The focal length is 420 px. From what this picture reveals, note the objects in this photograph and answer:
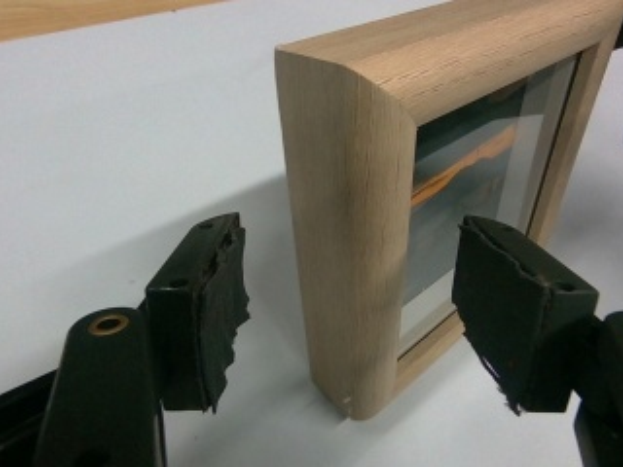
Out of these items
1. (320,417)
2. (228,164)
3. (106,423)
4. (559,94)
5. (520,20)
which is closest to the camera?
(106,423)

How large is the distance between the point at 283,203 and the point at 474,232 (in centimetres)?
13.1

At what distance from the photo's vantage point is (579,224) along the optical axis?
23.8 cm

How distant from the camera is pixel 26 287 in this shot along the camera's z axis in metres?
0.17

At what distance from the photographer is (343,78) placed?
72 millimetres

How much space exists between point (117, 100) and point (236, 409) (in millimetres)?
179

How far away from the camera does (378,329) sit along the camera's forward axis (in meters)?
0.10

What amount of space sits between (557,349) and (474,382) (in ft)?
0.37

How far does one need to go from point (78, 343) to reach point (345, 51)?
0.07 meters

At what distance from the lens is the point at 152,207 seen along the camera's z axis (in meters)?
0.20

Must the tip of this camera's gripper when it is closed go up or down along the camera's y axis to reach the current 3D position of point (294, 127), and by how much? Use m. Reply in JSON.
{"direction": "up", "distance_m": 0.029}

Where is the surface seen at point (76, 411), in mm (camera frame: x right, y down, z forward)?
(-29, 22, 52)

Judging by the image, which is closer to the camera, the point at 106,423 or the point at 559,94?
the point at 106,423

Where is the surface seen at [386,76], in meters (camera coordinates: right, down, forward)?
(0.013, -0.027, 0.073)

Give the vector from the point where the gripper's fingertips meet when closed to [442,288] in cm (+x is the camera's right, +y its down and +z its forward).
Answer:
(3.6, 1.2, 3.4)

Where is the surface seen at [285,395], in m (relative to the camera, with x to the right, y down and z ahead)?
(-0.010, 0.061, 0.158)

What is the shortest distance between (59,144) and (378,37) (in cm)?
18.7

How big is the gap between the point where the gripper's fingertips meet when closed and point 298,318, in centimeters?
7.1

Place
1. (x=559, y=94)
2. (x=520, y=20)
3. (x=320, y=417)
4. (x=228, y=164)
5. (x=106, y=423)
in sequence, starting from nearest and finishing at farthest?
(x=106, y=423) < (x=520, y=20) < (x=559, y=94) < (x=320, y=417) < (x=228, y=164)

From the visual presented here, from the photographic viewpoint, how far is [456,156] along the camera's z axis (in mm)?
107

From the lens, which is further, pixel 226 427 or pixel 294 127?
pixel 226 427

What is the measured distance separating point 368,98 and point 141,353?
0.05 m

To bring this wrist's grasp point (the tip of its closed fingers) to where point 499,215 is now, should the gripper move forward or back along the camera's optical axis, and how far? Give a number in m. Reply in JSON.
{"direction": "forward", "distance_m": 0.042}

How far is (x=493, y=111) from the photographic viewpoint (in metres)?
0.11

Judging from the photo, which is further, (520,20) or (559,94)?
(559,94)

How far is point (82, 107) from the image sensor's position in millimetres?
226

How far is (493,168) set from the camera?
5.18 inches
